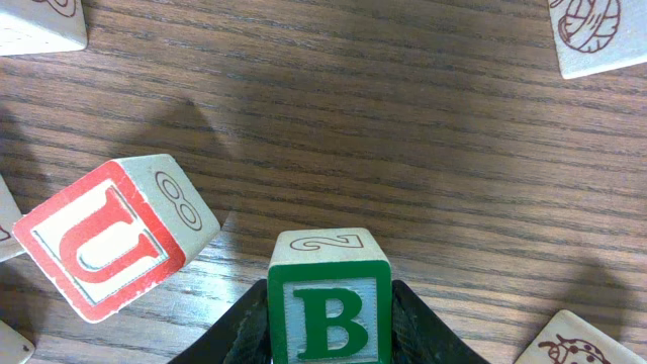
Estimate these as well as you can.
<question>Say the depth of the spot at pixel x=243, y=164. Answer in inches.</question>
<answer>4.1 inches</answer>
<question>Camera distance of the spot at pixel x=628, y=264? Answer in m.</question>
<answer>0.115 metres</answer>
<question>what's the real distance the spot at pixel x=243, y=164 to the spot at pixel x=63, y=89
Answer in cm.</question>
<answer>5.8 centimetres</answer>
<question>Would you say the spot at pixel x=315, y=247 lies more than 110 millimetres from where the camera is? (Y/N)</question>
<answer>N</answer>
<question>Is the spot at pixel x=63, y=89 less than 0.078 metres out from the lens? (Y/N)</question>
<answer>N</answer>
